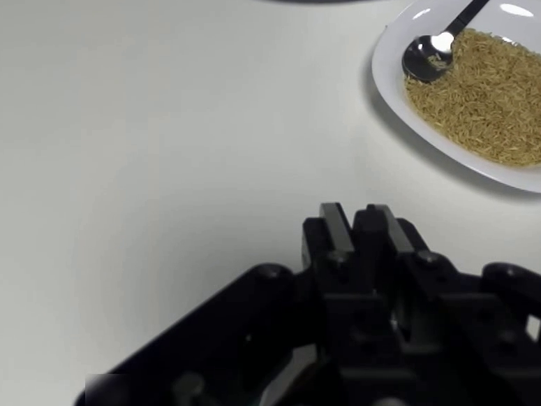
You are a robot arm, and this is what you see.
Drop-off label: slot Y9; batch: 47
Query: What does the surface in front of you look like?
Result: It is a plain, smooth, pale surface, white to light grey.
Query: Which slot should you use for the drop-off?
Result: Slot Y9
Query: Distance of the spot at pixel (x=215, y=272) from the lens? Give it in centimetres.
Result: 33.8 centimetres.
Query: How far away does the spoon at pixel (x=428, y=60) sit from the point where this was shot? Give it in centimetres.
Result: 41.9 centimetres.
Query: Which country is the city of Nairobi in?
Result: Kenya
Query: Tell me how far into the scene the spot at pixel (x=5, y=168) sits, measured from the camera. Give it in centimetres.
Result: 36.7 centimetres.
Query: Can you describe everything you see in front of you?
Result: I see a pale surface with a white dish in the upper right, holding brownish-yellow grains and a shiny spoon with a dark handle. My black gripper is at the bottom of the view, and part of a dark object shows at the top edge.
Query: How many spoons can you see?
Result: Just one
